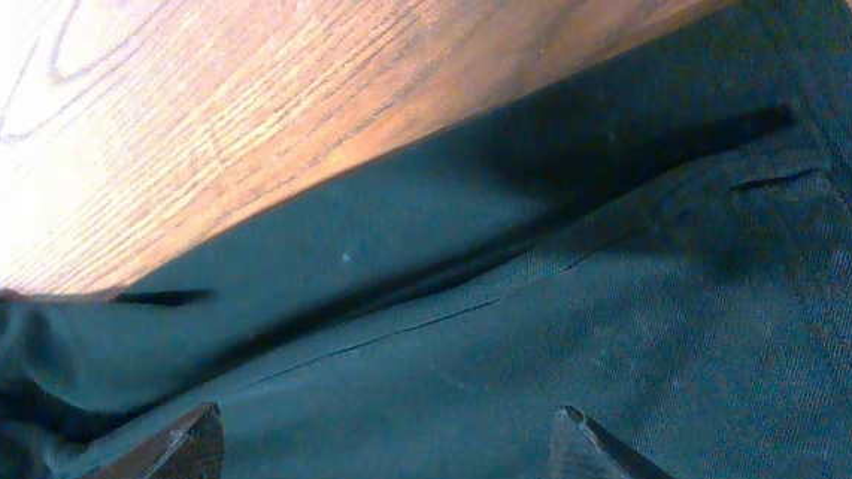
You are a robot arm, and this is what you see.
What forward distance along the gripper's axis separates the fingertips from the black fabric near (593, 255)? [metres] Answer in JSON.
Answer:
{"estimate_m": 0.107}
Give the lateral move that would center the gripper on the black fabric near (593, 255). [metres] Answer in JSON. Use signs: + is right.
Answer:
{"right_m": 0.082}
